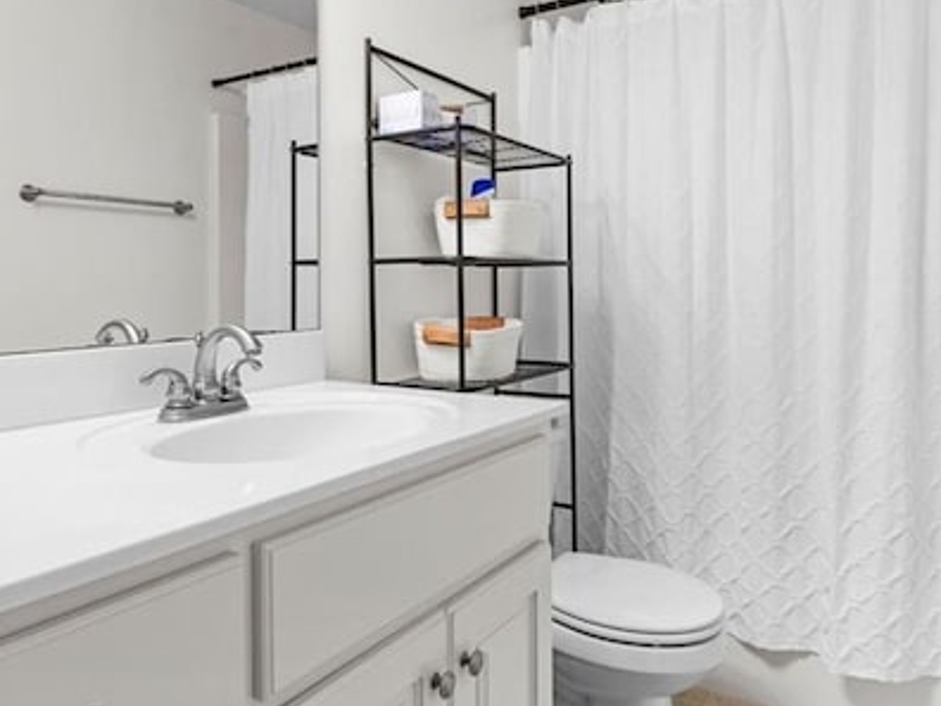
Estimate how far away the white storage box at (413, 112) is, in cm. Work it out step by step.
Opposite edges: (377, 117), (440, 106)
Actual size ≈ 13.9 cm
Apparent size = √((440 − 377)² + (117 − 106)²) = 64 px
Focal length ≈ 770 px
Distance = focal length × actual size / apparent size = 770 × 13.9 / 64 = 167.2 cm
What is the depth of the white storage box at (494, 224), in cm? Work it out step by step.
Opposite edges: (434, 226), (543, 228)
Actual size ≈ 25.3 cm
Apparent size = √((543 − 434)² + (228 − 226)²) = 109 px
Distance = focal length × actual size / apparent size = 770 × 25.3 / 109 = 178.7 cm
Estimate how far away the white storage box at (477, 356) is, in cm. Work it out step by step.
Opposite edges: (414, 352), (519, 349)
Actual size ≈ 24.1 cm
Apparent size = √((519 − 414)² + (352 − 349)²) = 105 px
Distance = focal length × actual size / apparent size = 770 × 24.1 / 105 = 176.7 cm
